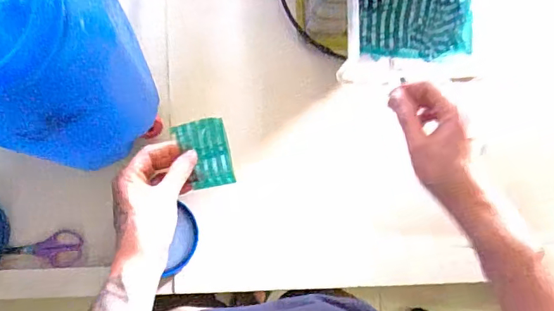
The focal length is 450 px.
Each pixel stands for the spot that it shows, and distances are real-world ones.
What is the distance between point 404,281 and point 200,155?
382 millimetres

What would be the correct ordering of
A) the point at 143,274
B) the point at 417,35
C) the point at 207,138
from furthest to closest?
the point at 417,35 > the point at 207,138 > the point at 143,274

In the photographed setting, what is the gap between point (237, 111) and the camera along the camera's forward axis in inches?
28.72

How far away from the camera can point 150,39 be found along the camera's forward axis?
70.9 cm

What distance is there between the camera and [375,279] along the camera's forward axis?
0.689m

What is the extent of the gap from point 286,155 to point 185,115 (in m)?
0.173

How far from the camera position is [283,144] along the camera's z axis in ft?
2.385

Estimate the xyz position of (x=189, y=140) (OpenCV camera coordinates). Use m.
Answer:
(-0.090, -0.015, 0.456)

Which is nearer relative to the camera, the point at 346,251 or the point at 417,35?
the point at 417,35

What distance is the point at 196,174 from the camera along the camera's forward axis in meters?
0.467

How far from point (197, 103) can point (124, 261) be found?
38.4 cm

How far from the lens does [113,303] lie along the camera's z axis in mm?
364

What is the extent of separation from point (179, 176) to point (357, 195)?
1.119 ft

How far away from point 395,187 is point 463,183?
0.259m

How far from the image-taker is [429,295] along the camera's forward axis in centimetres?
131.5

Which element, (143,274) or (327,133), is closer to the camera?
(143,274)

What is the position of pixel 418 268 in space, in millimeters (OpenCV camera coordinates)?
(195, 161, 668)

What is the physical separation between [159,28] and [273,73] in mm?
195

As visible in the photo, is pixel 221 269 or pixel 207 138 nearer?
pixel 207 138

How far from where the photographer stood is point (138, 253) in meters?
0.389

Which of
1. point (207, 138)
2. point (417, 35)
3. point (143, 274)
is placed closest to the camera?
point (143, 274)

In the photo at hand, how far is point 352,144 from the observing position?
2.311 ft

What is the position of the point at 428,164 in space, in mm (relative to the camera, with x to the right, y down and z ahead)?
(135, 9, 442)
